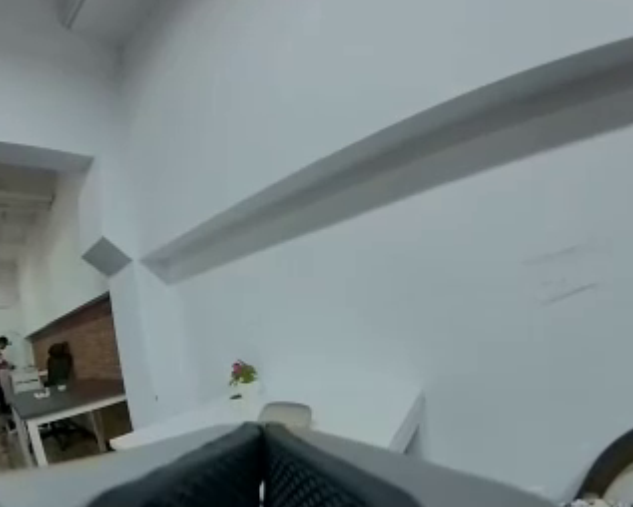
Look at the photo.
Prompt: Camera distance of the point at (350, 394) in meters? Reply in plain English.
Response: It's about 1.0 m away.

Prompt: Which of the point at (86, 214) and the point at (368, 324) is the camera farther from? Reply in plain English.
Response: The point at (86, 214), I'd say.

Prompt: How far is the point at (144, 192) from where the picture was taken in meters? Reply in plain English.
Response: Roughly 1.5 m.

